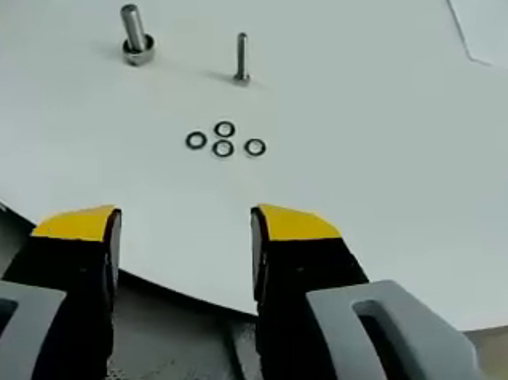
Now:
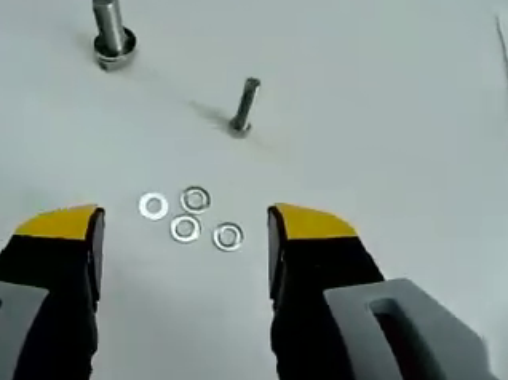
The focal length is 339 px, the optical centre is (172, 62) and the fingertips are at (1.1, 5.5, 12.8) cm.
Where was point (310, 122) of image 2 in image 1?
[294, 67]
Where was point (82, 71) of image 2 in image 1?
[116, 70]
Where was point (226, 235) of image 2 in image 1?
[253, 148]
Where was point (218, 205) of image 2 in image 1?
[241, 130]
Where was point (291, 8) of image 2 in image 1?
out of view
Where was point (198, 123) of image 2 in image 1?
[213, 84]
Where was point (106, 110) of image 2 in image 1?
[143, 90]
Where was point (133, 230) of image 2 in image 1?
[183, 160]
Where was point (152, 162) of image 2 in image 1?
[184, 116]
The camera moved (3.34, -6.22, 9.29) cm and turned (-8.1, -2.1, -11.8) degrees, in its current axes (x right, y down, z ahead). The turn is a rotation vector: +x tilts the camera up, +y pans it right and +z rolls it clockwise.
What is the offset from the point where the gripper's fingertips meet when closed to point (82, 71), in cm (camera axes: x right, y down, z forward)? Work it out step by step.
Same point in image 1: (116, 70)
Lens distortion: small
Corrected for the turn = (116, 70) rotated by (8.1, 2.1, 11.8) degrees = (133, 12)
Shift in y = 12 - 71 = -59 px
Pixels from centre = 12 - 62 = -50 px
Depth = (focal length * move down - pixels from centre * move ahead) / shift = (339 * (-6.22) - (-50) * 9.29) / (-59) = (-2108.58 - (-464.5)) / (-59) = -1644.08 / (-59) = 27.9 cm
Right of the camera: about -7.7 cm
Down from the camera: about 0.7 cm
From the fingertips = (right, down, depth) - fingertips = (-7.7, 0.7, 27.9) - (1.1, 5.5, 12.8) = (-8.8, -4.8, 15.1) cm
Between the fingers? no
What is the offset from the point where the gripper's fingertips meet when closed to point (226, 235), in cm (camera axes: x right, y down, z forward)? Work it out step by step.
Same point in image 1: (253, 148)
Lens distortion: too large to triangulate
Depth: about 19.4 cm
Right of the camera: about 3.4 cm
Down from the camera: about 11.1 cm
From the fingertips = (right, down, depth) - fingertips = (3.4, 11.1, 19.4) - (1.1, 5.5, 12.8) = (2.3, 5.6, 6.6) cm
Between the fingers? no
